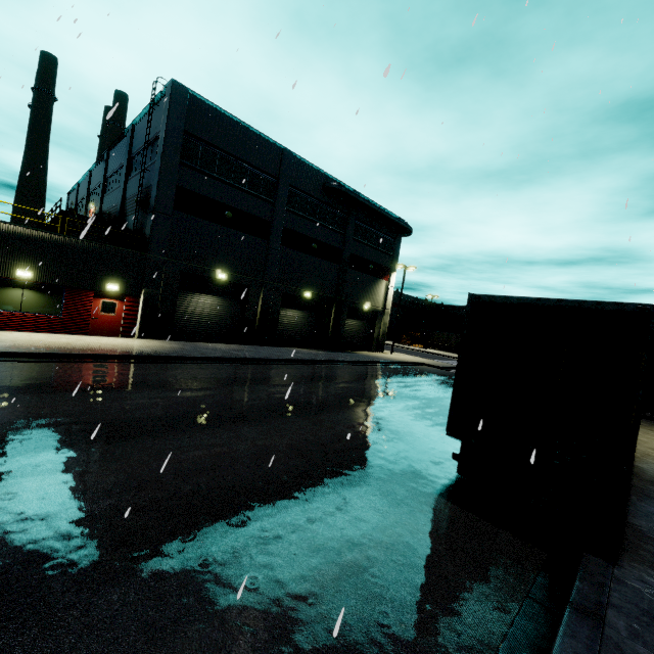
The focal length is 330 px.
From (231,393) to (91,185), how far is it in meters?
36.7

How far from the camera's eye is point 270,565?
4.05 metres

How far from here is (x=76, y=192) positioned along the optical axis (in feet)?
135

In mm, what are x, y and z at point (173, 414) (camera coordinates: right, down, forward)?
(-4067, 2311, 8648)

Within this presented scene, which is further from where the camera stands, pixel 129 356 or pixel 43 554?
pixel 129 356

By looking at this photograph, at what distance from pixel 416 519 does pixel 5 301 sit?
19.6 m

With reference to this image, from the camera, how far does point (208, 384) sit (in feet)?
40.2

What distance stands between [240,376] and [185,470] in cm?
863

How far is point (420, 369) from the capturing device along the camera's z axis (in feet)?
93.1

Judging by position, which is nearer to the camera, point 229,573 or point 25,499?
point 229,573

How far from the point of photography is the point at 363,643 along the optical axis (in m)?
3.25

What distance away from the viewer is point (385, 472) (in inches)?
281

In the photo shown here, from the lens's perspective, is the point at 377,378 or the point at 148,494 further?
the point at 377,378

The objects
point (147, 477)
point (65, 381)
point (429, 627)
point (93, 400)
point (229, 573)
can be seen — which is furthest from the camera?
point (65, 381)

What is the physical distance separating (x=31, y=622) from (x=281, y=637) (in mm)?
2273

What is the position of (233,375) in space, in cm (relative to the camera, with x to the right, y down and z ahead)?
(-413, 215, 1446)

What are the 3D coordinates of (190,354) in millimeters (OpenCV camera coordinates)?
(-6955, 1381, 16672)

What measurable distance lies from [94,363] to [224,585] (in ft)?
40.0

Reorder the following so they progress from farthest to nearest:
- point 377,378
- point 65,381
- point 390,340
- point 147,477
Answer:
point 390,340 > point 377,378 > point 65,381 > point 147,477

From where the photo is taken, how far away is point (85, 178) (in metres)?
38.4

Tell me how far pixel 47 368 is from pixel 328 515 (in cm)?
1128

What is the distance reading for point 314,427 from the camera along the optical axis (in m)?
9.32

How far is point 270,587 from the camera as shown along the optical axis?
3.74 m
